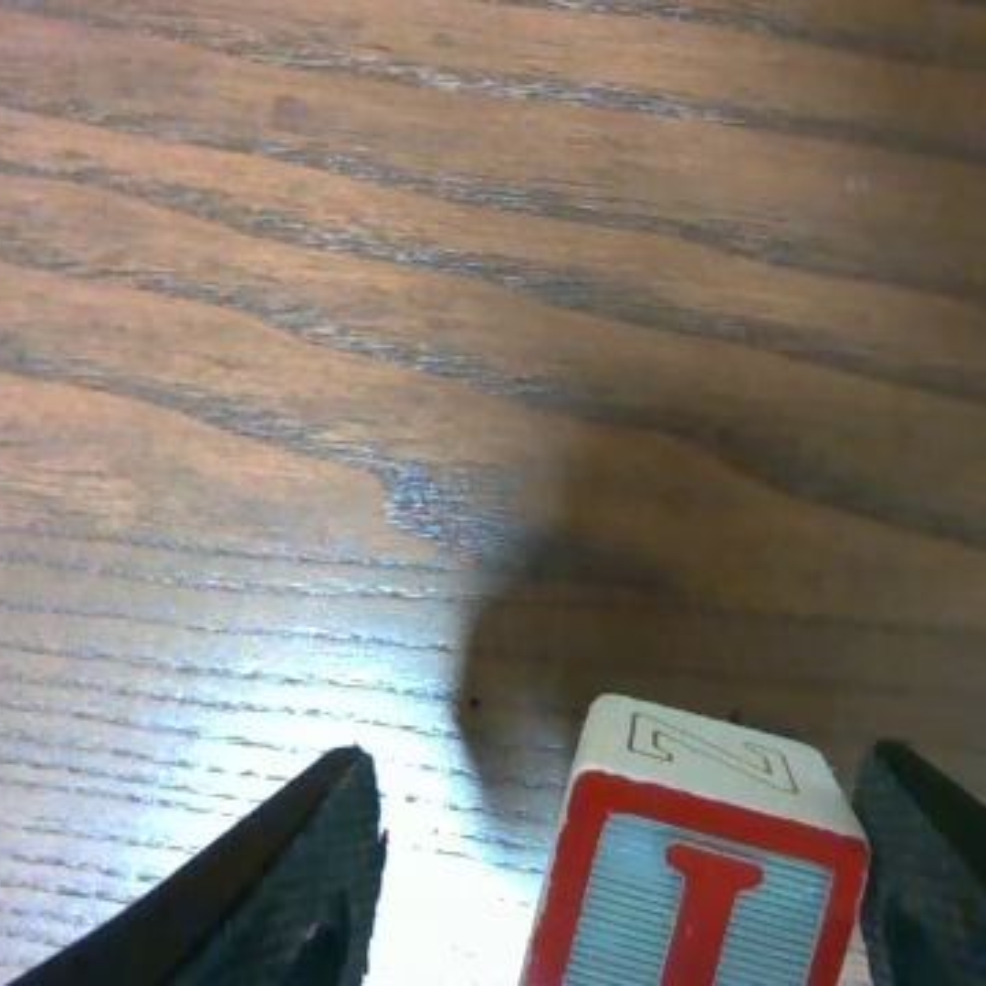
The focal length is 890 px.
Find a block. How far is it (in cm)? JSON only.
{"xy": [708, 872], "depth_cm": 8.5}
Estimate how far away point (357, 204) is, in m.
0.12
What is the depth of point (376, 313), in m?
0.12
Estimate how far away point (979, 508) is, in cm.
11.3
